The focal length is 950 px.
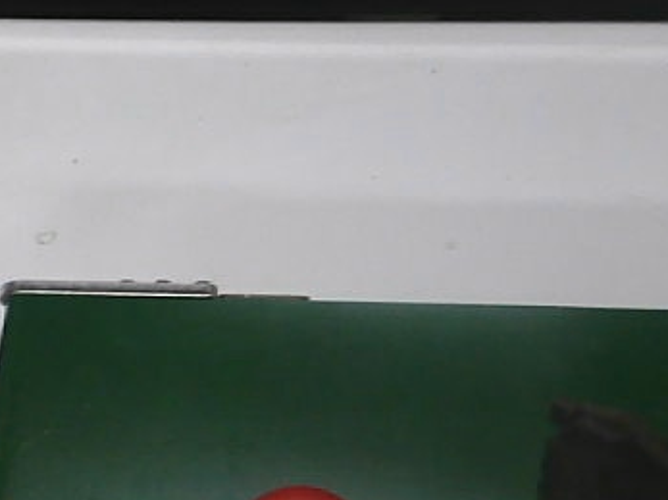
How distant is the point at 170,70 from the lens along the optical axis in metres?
0.45

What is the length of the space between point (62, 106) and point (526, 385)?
0.25 m

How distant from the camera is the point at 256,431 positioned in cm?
31.6

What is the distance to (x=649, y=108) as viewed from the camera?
0.45 metres

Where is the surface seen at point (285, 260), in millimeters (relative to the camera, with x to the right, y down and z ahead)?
(-21, 5, 413)

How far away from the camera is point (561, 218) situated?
0.42 metres

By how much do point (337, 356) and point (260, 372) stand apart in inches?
1.06

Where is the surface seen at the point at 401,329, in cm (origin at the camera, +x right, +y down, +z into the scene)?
(2.3, 2.8, 33.2)

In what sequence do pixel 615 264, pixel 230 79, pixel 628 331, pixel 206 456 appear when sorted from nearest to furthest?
pixel 206 456 → pixel 628 331 → pixel 615 264 → pixel 230 79

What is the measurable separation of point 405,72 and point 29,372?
23.1 cm

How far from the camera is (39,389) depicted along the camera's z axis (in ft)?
1.04

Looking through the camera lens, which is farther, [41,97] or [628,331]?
[41,97]

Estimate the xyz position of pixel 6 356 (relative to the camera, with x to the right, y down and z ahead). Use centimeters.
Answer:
(-11.4, 3.7, 32.2)

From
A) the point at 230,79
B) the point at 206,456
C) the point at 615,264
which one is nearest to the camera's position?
the point at 206,456

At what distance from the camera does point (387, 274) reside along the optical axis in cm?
41.1

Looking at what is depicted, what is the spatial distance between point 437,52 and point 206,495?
0.813ft

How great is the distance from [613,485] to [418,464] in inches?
8.55

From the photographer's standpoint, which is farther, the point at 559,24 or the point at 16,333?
the point at 559,24

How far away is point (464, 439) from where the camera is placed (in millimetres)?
318

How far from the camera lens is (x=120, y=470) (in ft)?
1.01

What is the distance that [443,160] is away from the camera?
43.6cm

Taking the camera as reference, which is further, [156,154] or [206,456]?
[156,154]

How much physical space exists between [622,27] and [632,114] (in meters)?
0.05
